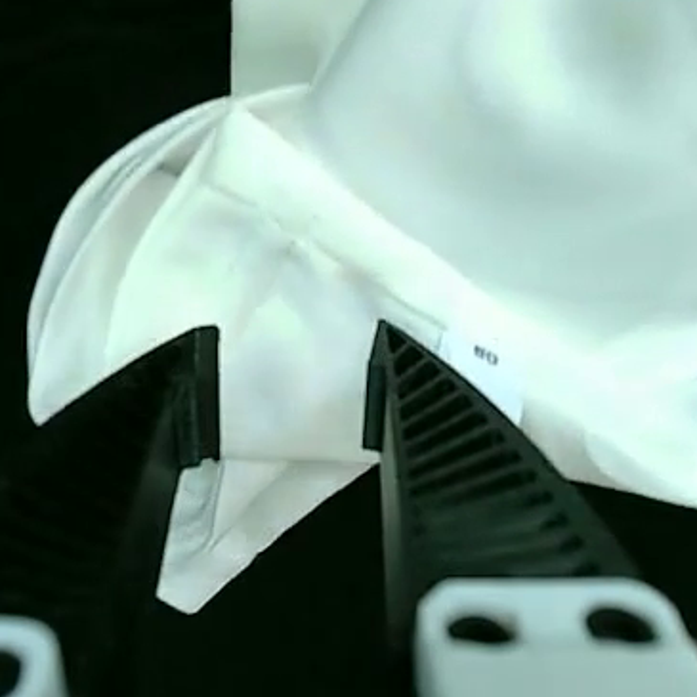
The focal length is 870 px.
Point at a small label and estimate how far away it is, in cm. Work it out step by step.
Position in the image: (482, 361)
Opposite edges: (446, 330), (522, 397)
Size in the image = √((522 - 446)² + (397 - 330)²) = 101 px
Real size ≈ 1.8 cm
Depth = focal length × real size / size in the image = 870 × 1.8 / 101 = 15.5 cm
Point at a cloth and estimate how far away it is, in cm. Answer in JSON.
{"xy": [629, 165], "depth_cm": 15.1}
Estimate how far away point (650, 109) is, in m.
0.150
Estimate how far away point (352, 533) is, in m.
0.191
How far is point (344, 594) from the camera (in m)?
0.195
